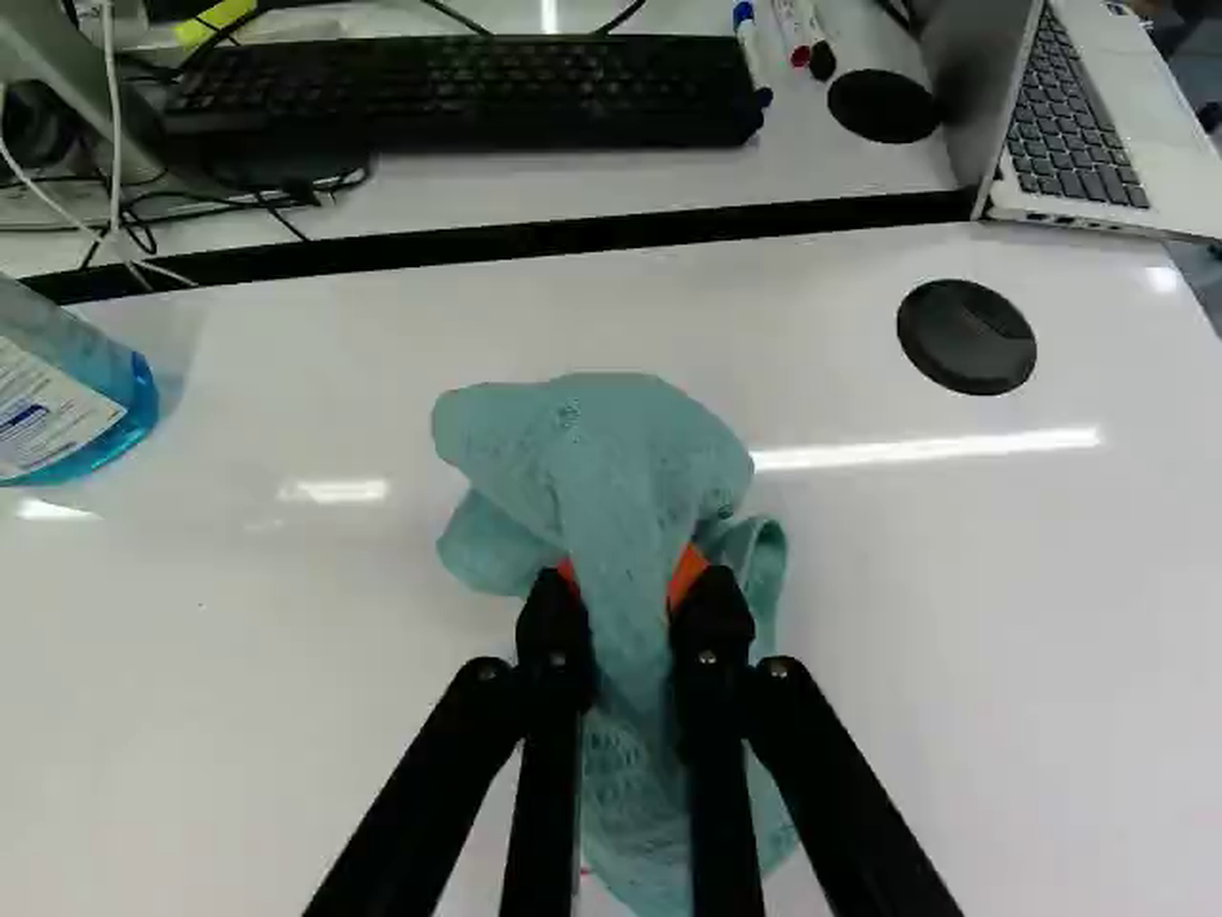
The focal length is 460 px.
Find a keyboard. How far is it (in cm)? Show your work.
Pixel: (506, 90)
Endpoints: (168, 98), (752, 88)
Size in pixels = √((752 − 168)² + (98 − 88)²) = 584 px
Actual size ≈ 42.5 cm
Depth = focal length × actual size ÷ size in pixels = 460 × 42.5 ÷ 584 = 33.5 cm
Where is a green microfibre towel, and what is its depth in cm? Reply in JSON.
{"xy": [604, 469], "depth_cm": 11.9}
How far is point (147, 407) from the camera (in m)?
0.270
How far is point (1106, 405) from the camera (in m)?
0.280
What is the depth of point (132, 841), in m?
0.204
